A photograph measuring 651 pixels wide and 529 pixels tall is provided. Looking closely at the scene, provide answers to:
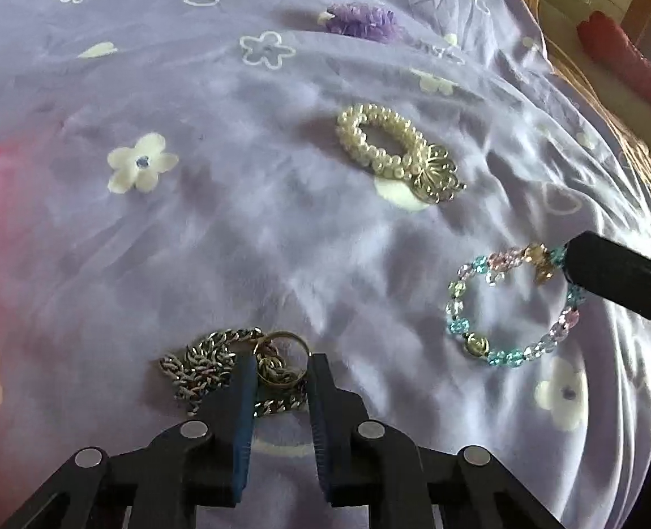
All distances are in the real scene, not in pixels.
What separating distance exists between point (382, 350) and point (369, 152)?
0.113 meters

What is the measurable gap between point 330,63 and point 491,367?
24.0 cm

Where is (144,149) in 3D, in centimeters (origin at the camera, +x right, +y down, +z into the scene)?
(-10.0, -6.6, 17.1)

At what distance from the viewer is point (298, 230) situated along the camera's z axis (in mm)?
164

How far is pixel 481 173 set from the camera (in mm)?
225

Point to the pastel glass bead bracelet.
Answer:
[495,311]

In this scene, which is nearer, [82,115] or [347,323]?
[347,323]

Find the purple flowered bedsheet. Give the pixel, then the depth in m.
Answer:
[240, 243], 0.154 m

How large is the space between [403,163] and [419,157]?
15 mm

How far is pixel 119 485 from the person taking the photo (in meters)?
0.056

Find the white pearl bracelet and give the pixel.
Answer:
[382,146]

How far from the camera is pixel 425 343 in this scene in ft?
0.476

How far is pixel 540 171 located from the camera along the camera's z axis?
25.1 centimetres

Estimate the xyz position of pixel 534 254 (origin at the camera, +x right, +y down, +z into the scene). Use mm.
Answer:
(76, -4, 111)

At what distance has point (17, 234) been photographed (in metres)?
0.130

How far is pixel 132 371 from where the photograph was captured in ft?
0.377

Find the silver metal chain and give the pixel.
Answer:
(206, 367)

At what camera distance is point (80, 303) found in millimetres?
123

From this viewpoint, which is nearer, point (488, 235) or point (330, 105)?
point (488, 235)

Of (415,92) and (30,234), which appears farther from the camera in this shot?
(415,92)

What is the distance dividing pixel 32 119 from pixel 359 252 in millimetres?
238
